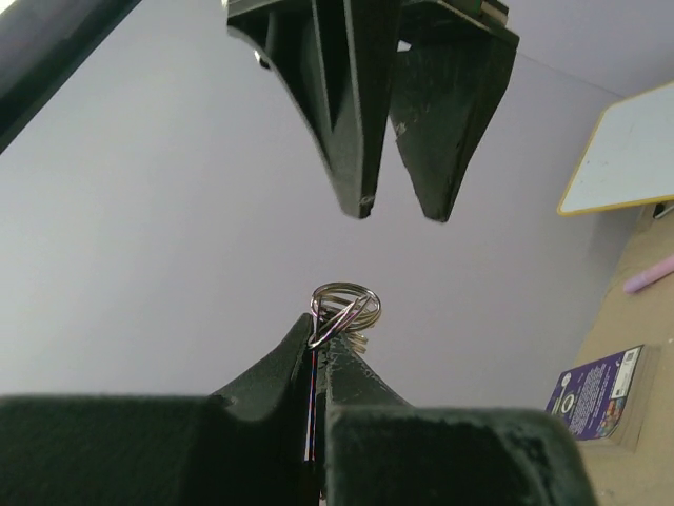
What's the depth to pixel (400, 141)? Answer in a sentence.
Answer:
The camera is separated from pixel (400, 141) by 19.9 centimetres.
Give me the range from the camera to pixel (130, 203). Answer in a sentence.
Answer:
Pixel (130, 203) lies at roughly 82.9 centimetres from the camera.
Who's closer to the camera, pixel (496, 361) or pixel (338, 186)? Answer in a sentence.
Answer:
Between pixel (496, 361) and pixel (338, 186), the one closer to the camera is pixel (338, 186).
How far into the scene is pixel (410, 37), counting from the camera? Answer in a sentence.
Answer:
Seen from the camera, pixel (410, 37) lies at a depth of 18.6 centimetres.
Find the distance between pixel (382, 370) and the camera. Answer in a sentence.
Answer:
Pixel (382, 370) has a depth from the camera of 72.7 centimetres.
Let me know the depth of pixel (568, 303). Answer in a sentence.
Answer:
From where the picture was taken, pixel (568, 303) is about 73.3 centimetres away.
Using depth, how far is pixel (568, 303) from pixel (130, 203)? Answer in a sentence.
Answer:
Measured in 3D, the distance from pixel (568, 303) to pixel (130, 203) is 86.6 centimetres.
